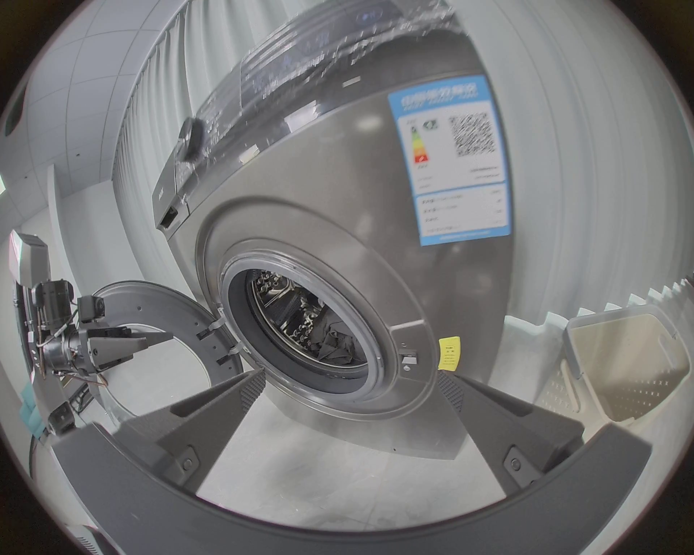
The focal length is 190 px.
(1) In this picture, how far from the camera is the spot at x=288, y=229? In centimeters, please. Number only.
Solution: 18.2
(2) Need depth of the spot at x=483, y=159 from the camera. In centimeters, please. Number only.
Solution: 8.8
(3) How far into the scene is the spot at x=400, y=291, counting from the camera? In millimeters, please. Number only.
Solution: 163
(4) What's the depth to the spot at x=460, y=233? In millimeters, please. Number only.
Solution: 117
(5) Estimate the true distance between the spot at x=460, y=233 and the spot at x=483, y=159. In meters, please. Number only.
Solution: 0.052
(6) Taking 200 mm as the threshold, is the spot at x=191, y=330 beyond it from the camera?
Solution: Yes.
